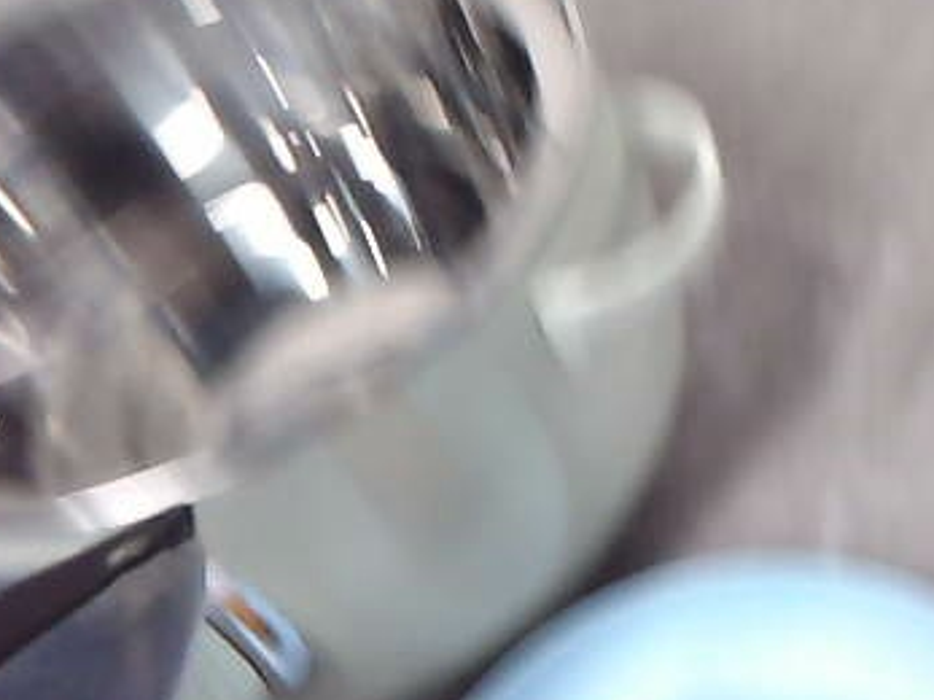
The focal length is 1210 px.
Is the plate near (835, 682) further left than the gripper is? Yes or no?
no
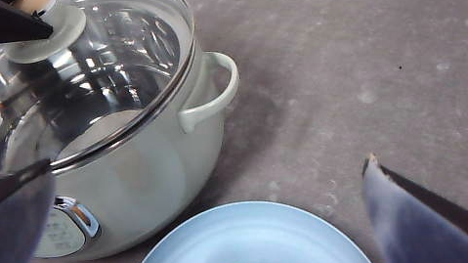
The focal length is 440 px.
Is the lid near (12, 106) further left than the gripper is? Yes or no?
yes
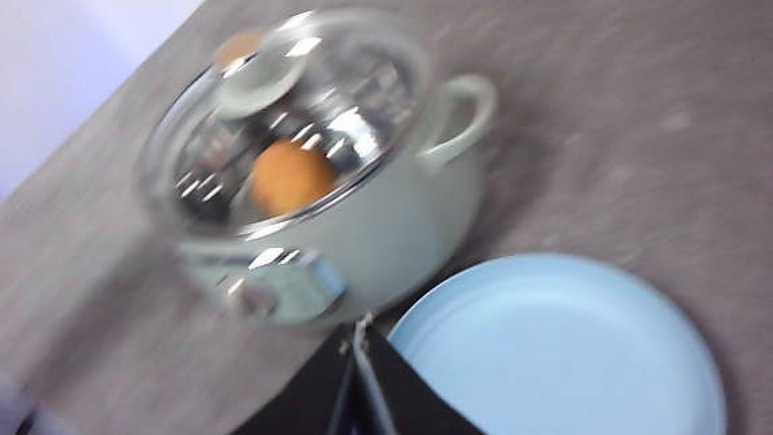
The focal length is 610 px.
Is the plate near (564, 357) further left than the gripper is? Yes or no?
no
